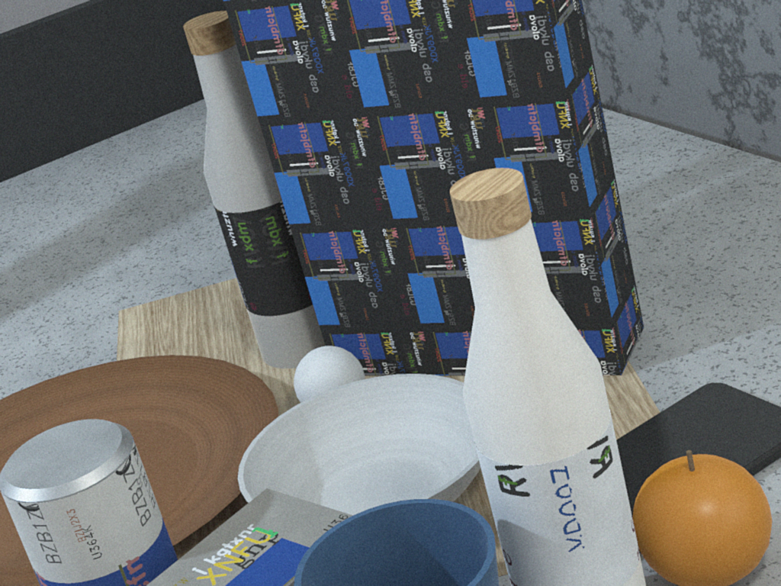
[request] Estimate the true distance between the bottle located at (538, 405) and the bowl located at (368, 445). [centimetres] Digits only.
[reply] 27.5
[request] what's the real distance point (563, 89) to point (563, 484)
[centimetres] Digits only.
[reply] 26.6
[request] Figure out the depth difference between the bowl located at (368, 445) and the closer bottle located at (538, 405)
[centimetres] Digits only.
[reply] 26.2
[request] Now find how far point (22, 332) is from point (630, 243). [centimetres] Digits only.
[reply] 46.0
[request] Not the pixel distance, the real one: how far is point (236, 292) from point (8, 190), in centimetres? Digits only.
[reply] 42.2
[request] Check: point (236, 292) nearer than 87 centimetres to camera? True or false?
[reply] False.
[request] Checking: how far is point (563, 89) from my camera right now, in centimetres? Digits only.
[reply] 84.2
